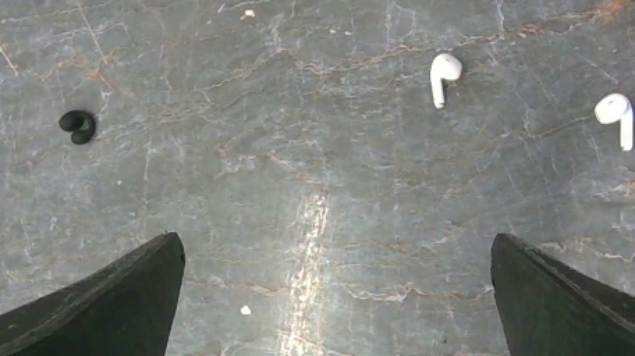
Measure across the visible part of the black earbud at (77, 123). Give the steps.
True size ≈ 2.5 cm
Edges: (66, 112), (91, 137)
Size in pixels = √((91 − 66)² + (137 − 112)²) = 35 px
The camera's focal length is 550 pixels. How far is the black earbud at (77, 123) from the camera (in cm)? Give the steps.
Distance from the camera = focal length × true size / size in pixels = 550 × 2.5 / 35 = 39.3 cm
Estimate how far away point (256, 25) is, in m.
0.38
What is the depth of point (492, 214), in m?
0.32
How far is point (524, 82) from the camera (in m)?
0.32
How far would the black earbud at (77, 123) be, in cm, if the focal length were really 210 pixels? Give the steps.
Distance from the camera = focal length × true size / size in pixels = 210 × 2.5 / 35 = 15.0 cm
